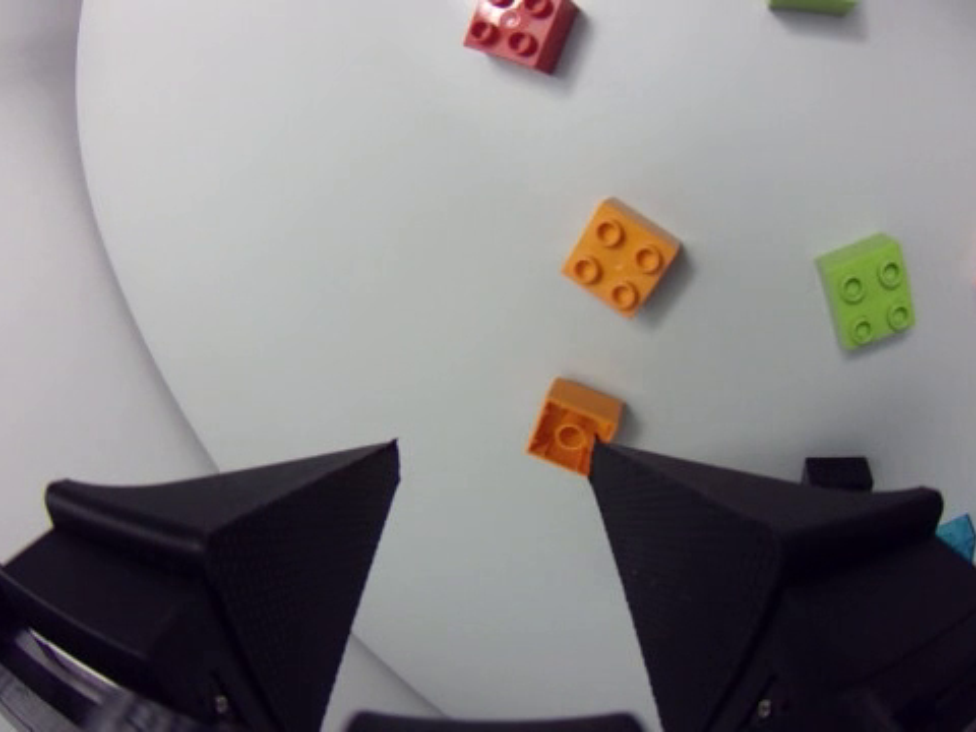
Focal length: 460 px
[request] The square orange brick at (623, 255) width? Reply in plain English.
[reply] The square orange brick at (623, 255) is roughly 31 millimetres across.
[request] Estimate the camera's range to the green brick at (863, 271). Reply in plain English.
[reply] Seen from the camera, the green brick at (863, 271) lies at a depth of 115 millimetres.
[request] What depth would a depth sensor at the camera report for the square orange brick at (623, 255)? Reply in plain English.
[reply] The distance between the lens and the square orange brick at (623, 255) is 154 millimetres.
